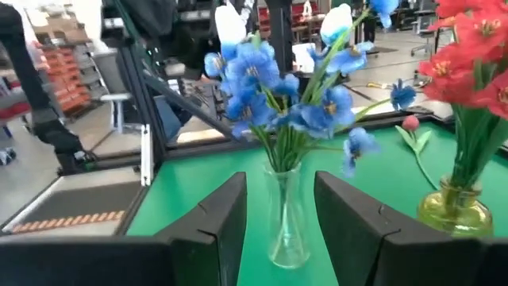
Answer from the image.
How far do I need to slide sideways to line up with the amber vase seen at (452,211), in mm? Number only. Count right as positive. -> +192
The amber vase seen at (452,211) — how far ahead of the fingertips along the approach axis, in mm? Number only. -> 119
